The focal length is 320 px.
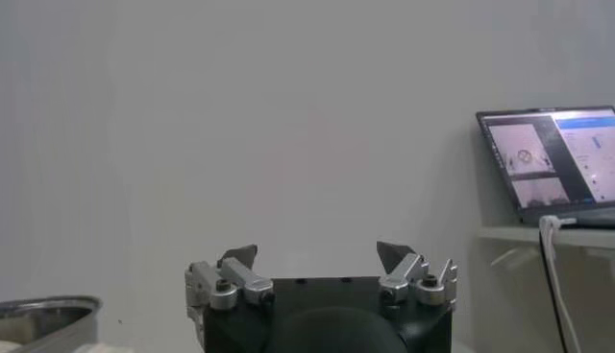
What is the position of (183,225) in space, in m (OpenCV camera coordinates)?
(-0.234, 0.081, 0.585)

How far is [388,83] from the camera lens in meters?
0.649

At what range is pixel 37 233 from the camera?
22.10 inches

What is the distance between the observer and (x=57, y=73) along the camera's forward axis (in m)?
0.590

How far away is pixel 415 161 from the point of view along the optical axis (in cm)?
63.9

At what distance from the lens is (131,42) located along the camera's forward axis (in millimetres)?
605

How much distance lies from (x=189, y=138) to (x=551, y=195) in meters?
0.693

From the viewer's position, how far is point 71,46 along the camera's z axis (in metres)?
0.597

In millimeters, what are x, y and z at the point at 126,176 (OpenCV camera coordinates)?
(-341, -9, 585)

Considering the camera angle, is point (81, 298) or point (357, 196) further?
point (357, 196)

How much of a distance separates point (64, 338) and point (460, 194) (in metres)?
0.646

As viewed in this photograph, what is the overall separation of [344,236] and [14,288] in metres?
0.591

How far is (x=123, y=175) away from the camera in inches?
23.02

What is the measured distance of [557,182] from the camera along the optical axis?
1.986 ft

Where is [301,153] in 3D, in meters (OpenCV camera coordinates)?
(-0.016, -0.054, 0.616)

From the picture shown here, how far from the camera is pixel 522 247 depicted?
54.4cm

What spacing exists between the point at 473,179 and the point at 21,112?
881mm

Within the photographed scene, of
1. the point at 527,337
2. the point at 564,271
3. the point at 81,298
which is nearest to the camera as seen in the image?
the point at 81,298

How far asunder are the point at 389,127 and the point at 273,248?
333mm

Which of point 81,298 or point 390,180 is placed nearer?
point 81,298

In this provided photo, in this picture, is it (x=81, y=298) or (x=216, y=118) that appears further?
(x=216, y=118)

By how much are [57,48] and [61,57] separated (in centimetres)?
1.9

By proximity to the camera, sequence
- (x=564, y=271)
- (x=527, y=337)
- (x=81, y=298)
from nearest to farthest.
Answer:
(x=81, y=298) < (x=564, y=271) < (x=527, y=337)
